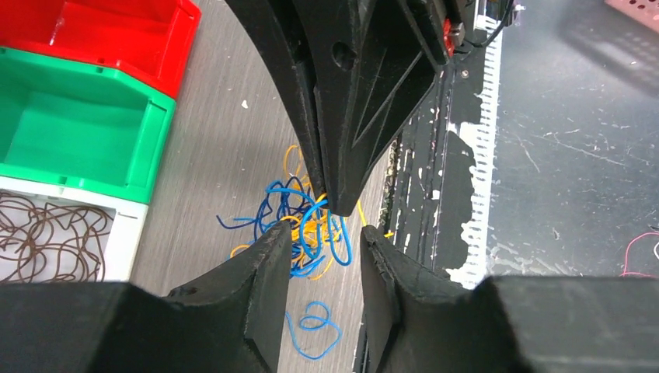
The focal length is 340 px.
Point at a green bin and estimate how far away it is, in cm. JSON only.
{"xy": [85, 116], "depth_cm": 38.8}
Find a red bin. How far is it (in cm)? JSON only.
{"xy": [131, 35], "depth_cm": 41.2}
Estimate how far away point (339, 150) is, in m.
0.134
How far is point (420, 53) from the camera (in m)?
0.132
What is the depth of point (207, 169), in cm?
39.7
